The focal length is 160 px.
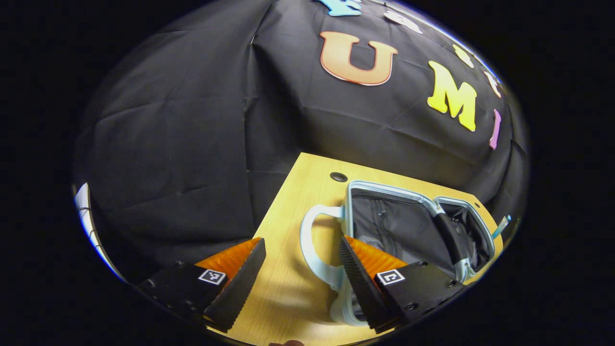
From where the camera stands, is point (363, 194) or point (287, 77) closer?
point (363, 194)

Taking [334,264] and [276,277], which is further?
[334,264]

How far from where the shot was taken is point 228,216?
56.7cm

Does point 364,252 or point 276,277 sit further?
point 276,277

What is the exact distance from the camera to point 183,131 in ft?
1.068

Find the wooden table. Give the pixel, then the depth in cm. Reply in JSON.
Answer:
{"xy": [288, 202], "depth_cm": 29.0}

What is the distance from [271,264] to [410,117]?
637 mm

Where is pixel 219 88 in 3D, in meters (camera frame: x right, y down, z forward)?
(-0.274, -0.314, 0.352)

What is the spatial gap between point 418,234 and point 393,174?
39.2cm

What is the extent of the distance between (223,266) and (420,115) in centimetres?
68.5

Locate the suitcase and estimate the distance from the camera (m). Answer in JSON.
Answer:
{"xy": [408, 226], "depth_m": 0.209}

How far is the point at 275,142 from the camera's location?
56.3 centimetres

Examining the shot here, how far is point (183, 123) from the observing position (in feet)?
1.027

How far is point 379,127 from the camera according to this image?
0.486 m

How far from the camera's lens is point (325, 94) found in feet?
1.524

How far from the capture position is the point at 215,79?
1.068ft

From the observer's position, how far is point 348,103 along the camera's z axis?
0.467 m

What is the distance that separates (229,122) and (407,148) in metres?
0.654

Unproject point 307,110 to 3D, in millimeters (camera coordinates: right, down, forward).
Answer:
(4, -263, 499)
